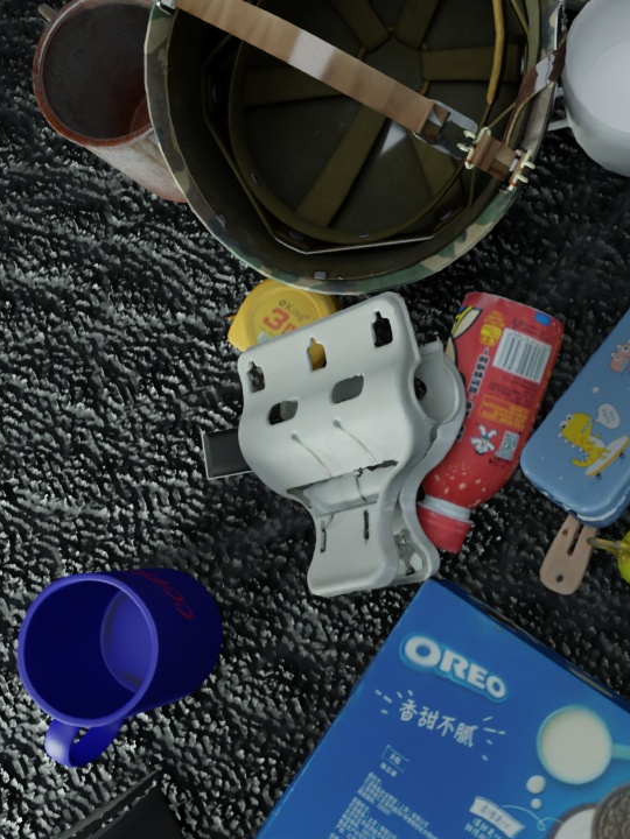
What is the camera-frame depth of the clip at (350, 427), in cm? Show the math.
Edges: (359, 302), (357, 592)
True size across the view ≈ 15.3 cm
Size in the image = √((359 - 357)² + (592 - 302)²) = 290 px
Focal length ≈ 1070 px
Distance = focal length · true size / size in the image = 1070 · 15.3 / 290 = 56.5 cm
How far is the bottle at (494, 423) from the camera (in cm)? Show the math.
Edges: (518, 302), (436, 548)
True size across the view ≈ 14.2 cm
Size in the image = √((518 - 436)² + (548 - 302)²) = 259 px
Distance = focal length · true size / size in the image = 1070 · 14.2 / 259 = 58.7 cm
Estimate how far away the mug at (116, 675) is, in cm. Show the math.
Edges: (16, 655), (220, 655)
True size across the view ≈ 11.3 cm
Size in the image = 220 - 16 = 204 px
Distance = focal length · true size / size in the image = 1070 · 11.3 / 204 = 59.3 cm
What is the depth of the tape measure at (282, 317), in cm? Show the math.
Edges: (228, 341), (333, 296)
True size across the view ≈ 6.6 cm
Size in the image = √((333 - 228)² + (341 - 296)²) = 114 px
Distance = focal length · true size / size in the image = 1070 · 6.6 / 114 = 61.9 cm
